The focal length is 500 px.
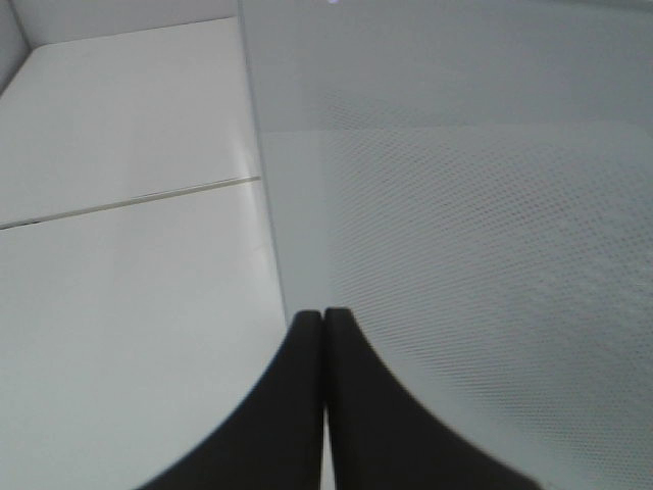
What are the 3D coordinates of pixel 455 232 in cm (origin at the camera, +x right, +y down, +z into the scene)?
(5.3, 0.4, 20.3)

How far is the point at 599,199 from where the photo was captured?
15.6 cm

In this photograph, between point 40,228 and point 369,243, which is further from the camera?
point 40,228

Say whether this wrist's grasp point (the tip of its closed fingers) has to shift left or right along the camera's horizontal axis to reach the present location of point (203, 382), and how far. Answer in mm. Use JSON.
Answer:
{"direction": "left", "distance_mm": 85}

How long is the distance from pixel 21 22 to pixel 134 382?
919mm

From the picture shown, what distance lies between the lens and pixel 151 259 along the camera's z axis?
1.544 feet

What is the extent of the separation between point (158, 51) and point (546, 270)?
93.8 centimetres

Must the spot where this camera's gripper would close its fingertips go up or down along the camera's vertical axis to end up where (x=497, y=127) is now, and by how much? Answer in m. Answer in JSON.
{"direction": "up", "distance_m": 0.063}

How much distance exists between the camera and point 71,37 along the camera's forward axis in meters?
1.03

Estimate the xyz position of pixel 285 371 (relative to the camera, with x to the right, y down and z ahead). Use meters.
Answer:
(-0.007, 0.026, 0.089)

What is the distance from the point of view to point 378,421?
0.07 metres

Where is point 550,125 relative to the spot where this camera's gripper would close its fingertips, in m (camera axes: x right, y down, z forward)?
(0.069, -0.062, 0.034)

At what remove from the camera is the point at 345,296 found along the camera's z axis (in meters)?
0.28

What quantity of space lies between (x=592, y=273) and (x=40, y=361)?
38.2 cm

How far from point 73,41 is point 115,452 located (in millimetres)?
980

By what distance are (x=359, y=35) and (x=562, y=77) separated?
0.243 ft

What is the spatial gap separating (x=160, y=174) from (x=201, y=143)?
0.08 metres

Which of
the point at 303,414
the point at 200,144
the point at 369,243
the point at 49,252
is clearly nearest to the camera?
the point at 303,414

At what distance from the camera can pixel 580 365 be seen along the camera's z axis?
0.20 meters

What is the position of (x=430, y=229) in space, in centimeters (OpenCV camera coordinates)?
(4.4, 0.3, 21.1)

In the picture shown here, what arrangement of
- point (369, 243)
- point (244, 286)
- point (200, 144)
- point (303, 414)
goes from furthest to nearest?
point (200, 144)
point (244, 286)
point (369, 243)
point (303, 414)

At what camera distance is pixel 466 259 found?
0.21 metres

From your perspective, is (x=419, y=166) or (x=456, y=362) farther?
(x=456, y=362)

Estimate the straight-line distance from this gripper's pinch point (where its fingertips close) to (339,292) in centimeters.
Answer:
16.7

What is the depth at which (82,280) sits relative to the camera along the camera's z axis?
1.493ft

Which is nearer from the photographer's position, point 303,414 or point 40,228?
point 303,414

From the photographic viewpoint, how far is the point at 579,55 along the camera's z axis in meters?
0.14
